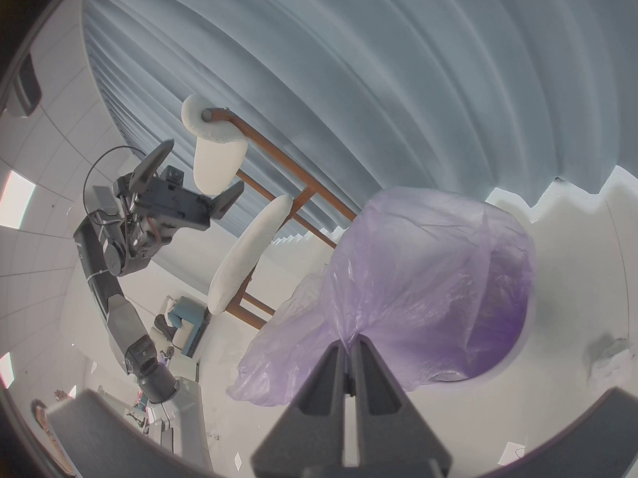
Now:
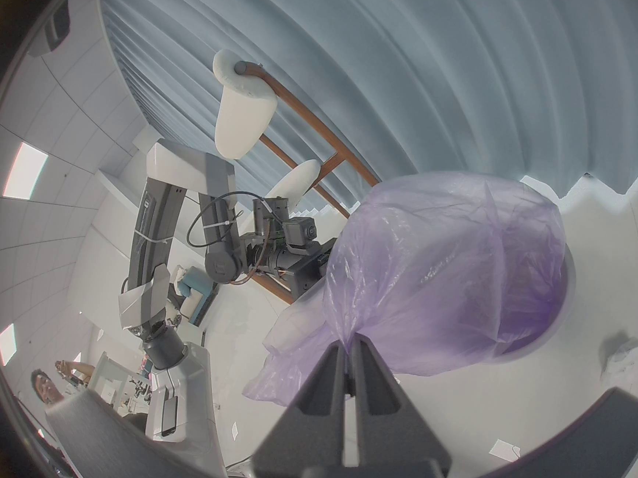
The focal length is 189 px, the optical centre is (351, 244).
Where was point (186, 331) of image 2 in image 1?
[180, 363]
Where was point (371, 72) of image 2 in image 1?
[334, 106]
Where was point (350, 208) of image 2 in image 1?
[331, 233]
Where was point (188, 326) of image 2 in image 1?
[181, 358]
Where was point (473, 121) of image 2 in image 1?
[435, 145]
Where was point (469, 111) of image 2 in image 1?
[429, 136]
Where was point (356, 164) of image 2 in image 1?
[327, 196]
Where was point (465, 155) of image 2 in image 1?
[434, 176]
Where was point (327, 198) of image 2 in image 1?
[306, 226]
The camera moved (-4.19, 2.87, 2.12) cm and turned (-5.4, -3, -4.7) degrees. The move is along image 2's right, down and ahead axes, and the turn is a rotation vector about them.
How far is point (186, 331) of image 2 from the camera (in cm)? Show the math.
Same point in image 1: (180, 363)
Lens distortion: too large to triangulate
Depth by eye ≈ 198.3 cm
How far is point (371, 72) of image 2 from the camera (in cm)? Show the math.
Same point in image 1: (334, 106)
Lens distortion: too large to triangulate
Depth by eye ≈ 36.9 cm
